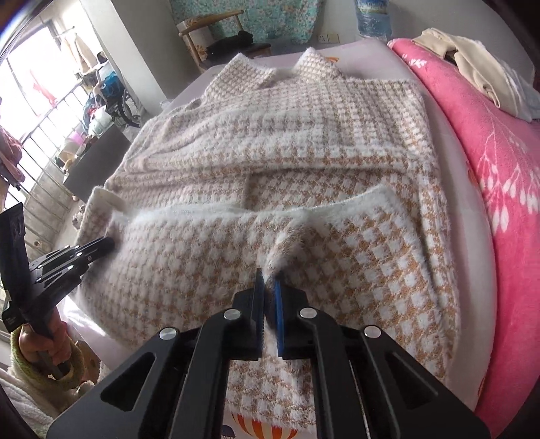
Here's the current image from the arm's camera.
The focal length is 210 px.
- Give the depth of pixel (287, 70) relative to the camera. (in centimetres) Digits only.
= 30.1
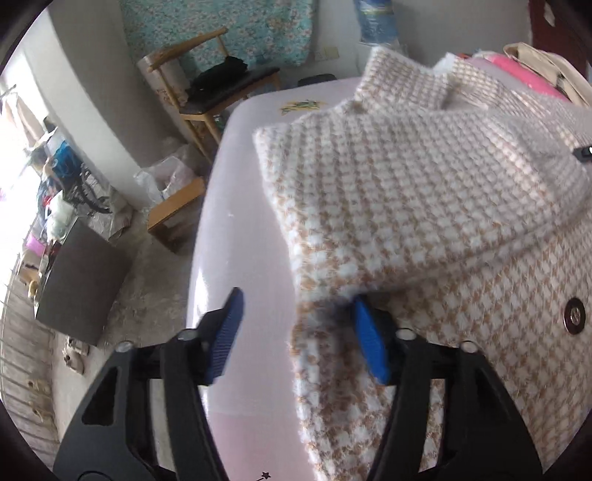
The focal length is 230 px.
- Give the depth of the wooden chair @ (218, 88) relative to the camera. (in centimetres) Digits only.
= 77.6
